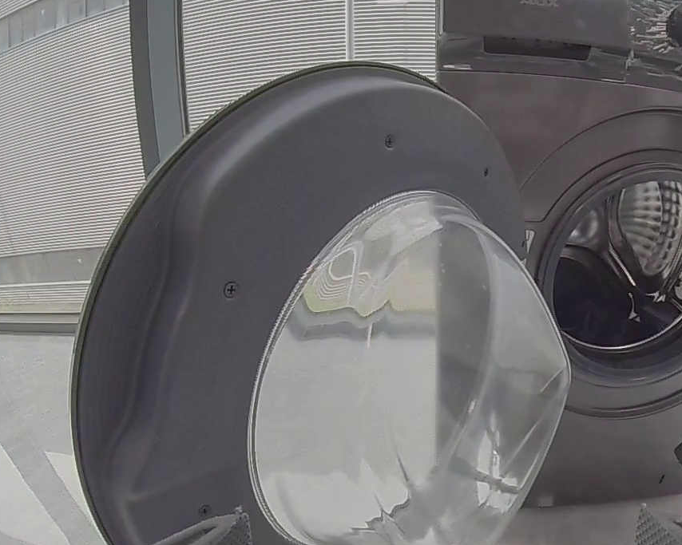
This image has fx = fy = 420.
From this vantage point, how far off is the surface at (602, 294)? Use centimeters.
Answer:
Approx. 73.0 centimeters
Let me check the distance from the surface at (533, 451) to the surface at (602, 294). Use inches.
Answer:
Approx. 22.0 inches
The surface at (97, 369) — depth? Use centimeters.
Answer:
Approx. 17.3 centimeters
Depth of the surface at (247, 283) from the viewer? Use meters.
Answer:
Approx. 0.198 meters
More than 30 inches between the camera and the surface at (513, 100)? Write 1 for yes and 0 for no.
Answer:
0
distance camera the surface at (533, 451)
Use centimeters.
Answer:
Approx. 32.0 centimeters
